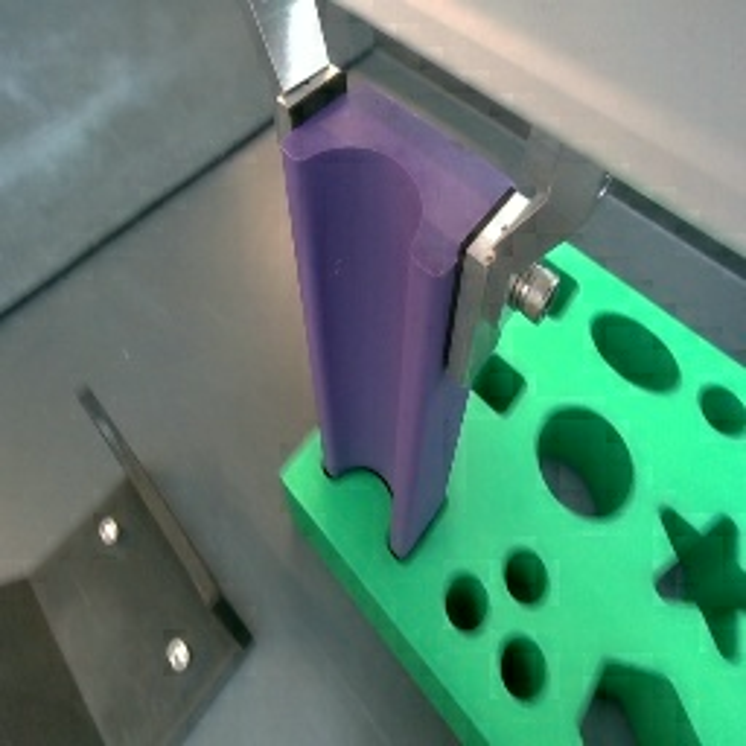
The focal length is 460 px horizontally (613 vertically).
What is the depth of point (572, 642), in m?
0.20
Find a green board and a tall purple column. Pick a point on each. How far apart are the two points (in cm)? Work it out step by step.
Green board: at (581, 560), depth ≈ 22.2 cm
Tall purple column: at (386, 205), depth ≈ 13.2 cm
Offset across the image ≈ 14.6 cm
Depth offset = 22.2 - 13.2 = 9.0 cm
Total distance = sqrt(offset across the image^2 + depth offset^2) = sqrt(14.6^2 + 9.0^2) = 17.2 cm
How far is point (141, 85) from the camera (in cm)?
40.4
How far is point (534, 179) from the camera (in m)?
0.10
